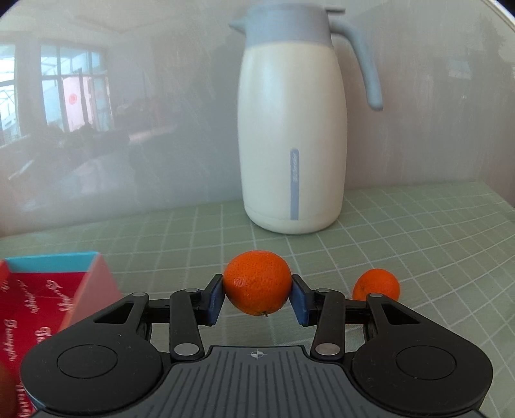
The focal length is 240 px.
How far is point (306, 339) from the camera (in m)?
0.16
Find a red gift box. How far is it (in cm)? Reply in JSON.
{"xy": [67, 286], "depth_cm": 18.6}
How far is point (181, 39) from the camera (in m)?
0.25
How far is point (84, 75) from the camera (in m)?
0.25
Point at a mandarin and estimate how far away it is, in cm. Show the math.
Location: (256, 277)
Edges: (223, 283), (291, 283)
Apparent size = 291 − 223 = 68 px
Real size ≈ 3.7 cm
Distance = focal length × real size ÷ apparent size = 240 × 3.7 ÷ 68 = 13.1 cm
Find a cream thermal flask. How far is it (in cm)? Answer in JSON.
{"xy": [292, 111], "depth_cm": 21.1}
